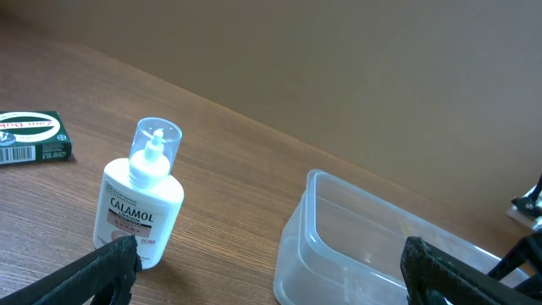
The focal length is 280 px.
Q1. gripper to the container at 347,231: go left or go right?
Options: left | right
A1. right

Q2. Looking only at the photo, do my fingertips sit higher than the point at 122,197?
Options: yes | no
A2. no

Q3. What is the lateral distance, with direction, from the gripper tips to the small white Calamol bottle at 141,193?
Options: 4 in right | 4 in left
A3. 4 in left

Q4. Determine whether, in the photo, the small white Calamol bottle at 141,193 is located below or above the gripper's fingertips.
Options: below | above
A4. above

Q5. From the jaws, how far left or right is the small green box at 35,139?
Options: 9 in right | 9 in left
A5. 9 in left

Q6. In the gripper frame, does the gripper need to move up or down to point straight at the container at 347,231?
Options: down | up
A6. down

